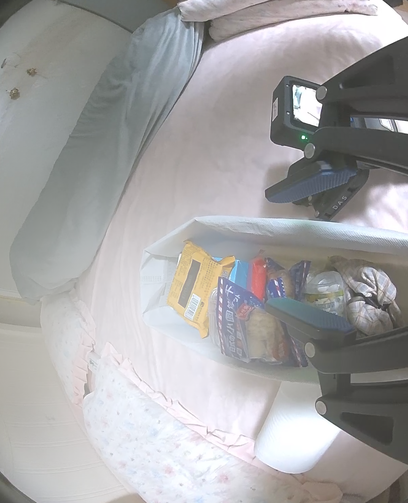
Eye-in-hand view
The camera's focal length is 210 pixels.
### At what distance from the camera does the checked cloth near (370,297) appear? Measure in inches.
5.4

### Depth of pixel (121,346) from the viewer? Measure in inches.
18.2

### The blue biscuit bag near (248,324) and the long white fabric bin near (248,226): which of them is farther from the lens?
long white fabric bin

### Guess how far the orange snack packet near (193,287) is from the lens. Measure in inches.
9.5

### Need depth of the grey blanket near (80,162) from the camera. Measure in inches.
20.2

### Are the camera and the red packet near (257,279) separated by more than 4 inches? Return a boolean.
true

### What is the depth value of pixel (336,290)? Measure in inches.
6.3

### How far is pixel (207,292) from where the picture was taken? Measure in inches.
8.9

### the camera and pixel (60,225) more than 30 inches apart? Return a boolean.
false

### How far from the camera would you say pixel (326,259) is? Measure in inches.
8.0

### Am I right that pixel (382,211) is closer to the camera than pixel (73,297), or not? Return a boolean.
true

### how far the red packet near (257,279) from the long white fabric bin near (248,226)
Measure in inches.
2.0

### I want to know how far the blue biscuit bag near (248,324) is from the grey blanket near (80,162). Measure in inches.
25.2

